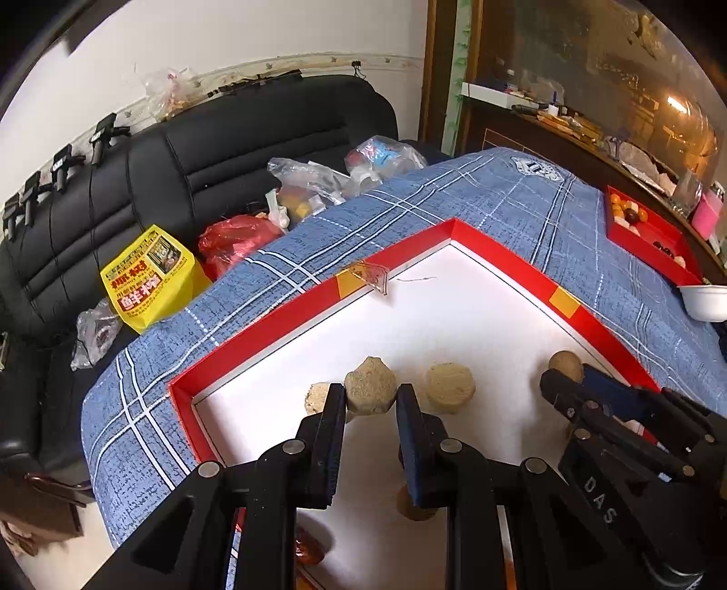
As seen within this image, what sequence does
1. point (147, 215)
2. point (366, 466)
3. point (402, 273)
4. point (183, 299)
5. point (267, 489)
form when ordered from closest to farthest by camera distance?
point (267, 489) < point (366, 466) < point (402, 273) < point (183, 299) < point (147, 215)

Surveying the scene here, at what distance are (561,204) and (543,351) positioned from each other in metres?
0.332

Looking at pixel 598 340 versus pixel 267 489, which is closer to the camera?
pixel 267 489

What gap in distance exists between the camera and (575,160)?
55.5cm

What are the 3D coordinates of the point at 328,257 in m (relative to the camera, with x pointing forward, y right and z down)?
(0.226, -0.031, -0.054)

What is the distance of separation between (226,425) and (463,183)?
0.389m

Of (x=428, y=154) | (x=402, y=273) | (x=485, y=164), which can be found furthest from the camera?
(x=428, y=154)

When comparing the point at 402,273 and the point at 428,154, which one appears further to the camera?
the point at 428,154

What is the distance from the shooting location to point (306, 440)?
8.4 centimetres

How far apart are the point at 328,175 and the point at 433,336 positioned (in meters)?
0.672

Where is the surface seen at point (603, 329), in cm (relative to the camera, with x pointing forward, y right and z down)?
(16.5, 19.2, 0.6)

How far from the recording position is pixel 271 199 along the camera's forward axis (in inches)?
28.16

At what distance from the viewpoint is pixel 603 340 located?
0.168m

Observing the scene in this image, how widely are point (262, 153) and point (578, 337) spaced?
997 mm

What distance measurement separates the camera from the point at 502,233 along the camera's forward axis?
0.890 ft

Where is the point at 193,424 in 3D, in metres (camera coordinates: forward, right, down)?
(0.125, -0.094, 0.056)

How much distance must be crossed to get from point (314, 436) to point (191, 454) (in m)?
0.101

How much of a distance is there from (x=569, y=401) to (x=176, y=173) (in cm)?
102.3

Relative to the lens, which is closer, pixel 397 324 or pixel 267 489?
pixel 267 489

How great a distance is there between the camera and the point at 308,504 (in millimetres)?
64

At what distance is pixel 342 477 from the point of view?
5.07 inches

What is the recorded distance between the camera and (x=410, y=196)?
300 mm

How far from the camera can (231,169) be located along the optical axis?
0.750 meters
